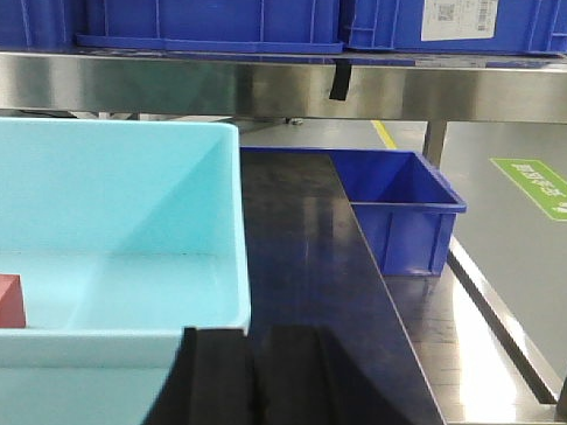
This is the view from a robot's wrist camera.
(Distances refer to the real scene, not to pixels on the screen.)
What is the distance between the spot at pixel (312,230) and the spot at pixel (64,54), measured point to point?
Answer: ~32.6 cm
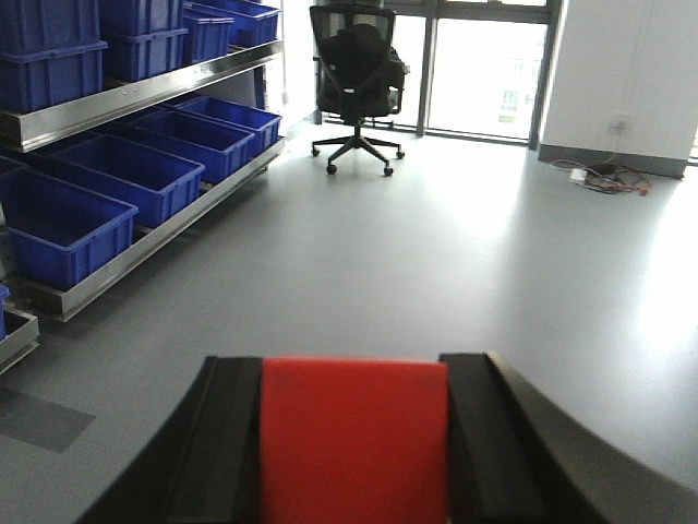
What is the distance between the red cube seen at (354,438) and the spot at pixel (593,254), measured point to point?
Answer: ~262.1 cm
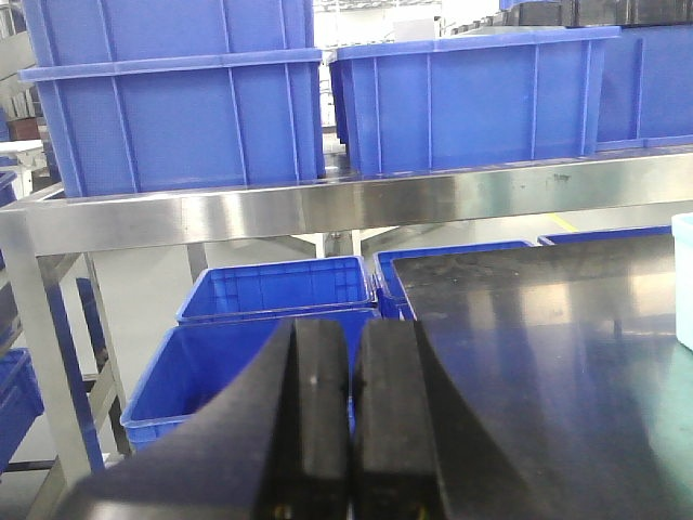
What is the distance between the spot at pixel (178,464) and the steel table seen at (541,358), measured point to point?
Answer: ~40.8 cm
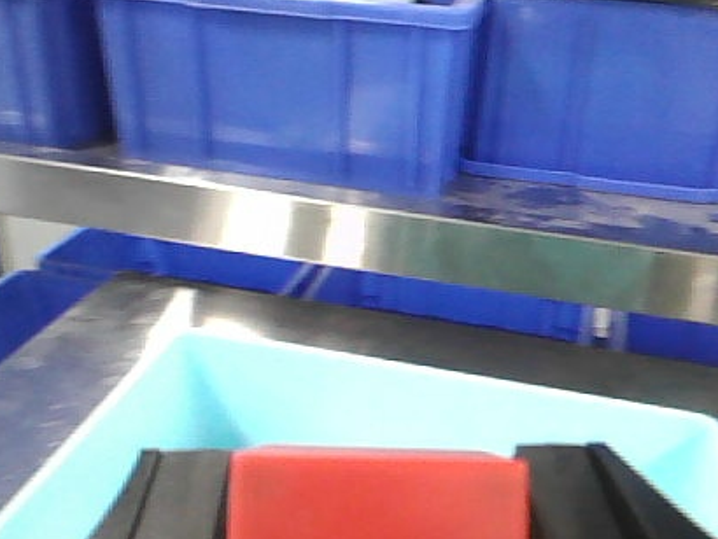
What is the distance between the spot at pixel (13,119) and the teal bin seen at (335,401), measured point to point?
Answer: ~49.7 cm
